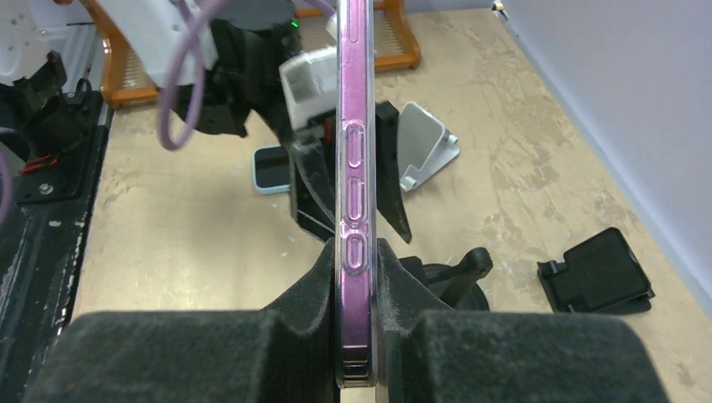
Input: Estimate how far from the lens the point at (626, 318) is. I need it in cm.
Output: It's about 41.4 cm away.
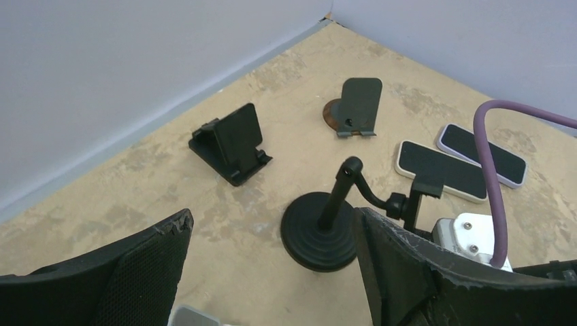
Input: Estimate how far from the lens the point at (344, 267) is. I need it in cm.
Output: It's about 37.2 cm away.
